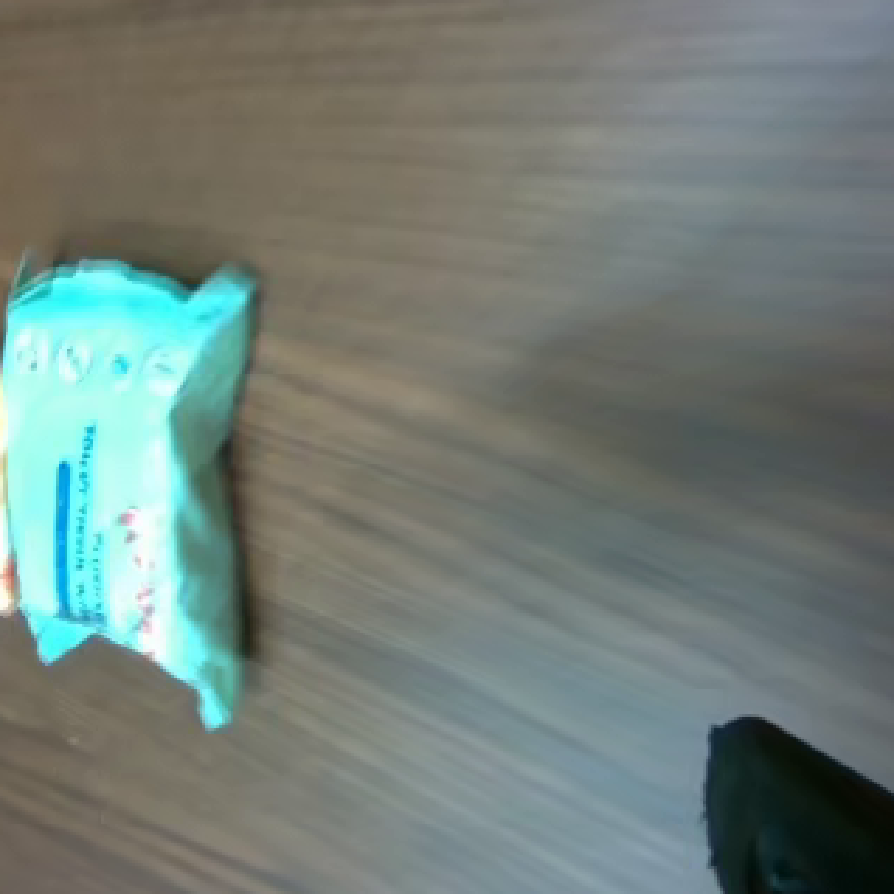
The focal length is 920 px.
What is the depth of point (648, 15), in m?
0.172
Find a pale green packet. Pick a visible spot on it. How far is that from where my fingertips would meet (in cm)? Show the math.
Where the fingertips would meet: at (313, 761), depth ≈ 9.5 cm
Pale green packet: at (127, 344), depth ≈ 23.1 cm
Forward = object depth - fingertip depth = 23.1 - 9.5 = 13.6 cm
Right of the fingertips ≈ -4.7 cm
Down from the fingertips ≈ -5.6 cm
Straight-line distance = √(forward² + right² + down²) = √(13.6² + (-4.7)² + (-5.6)²) = 15.4 cm
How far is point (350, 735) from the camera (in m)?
0.250
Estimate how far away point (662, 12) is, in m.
0.170
